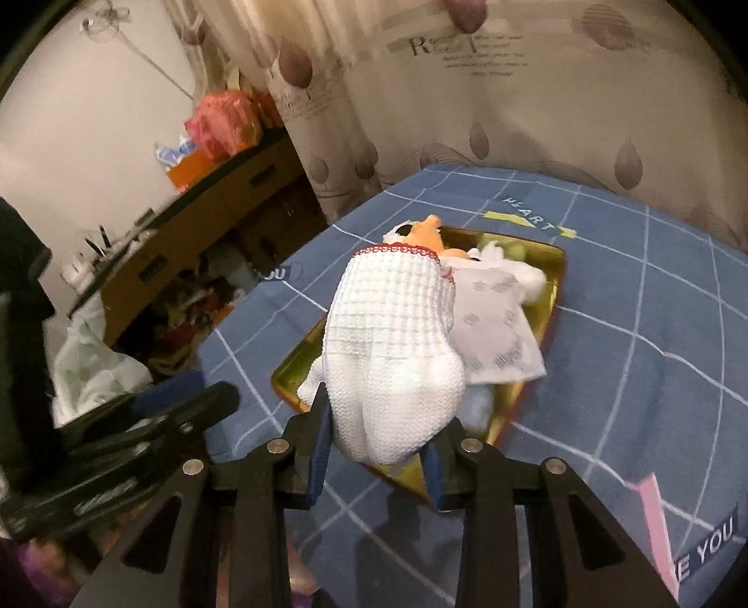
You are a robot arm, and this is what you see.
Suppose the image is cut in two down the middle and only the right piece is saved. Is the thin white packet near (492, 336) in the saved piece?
yes
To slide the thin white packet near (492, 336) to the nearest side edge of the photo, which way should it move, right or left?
right
